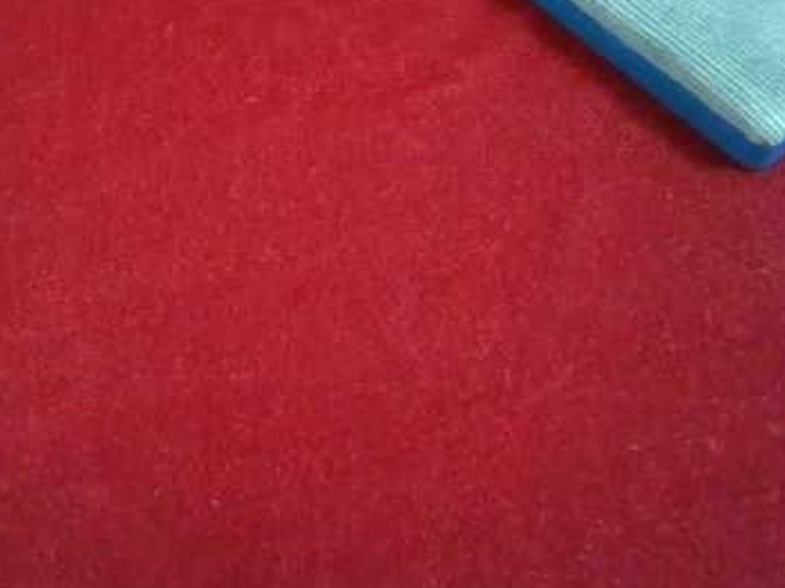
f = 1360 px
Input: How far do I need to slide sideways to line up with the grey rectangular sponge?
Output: Right: 13.1 cm.
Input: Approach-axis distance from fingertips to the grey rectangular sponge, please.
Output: ~29.1 cm.
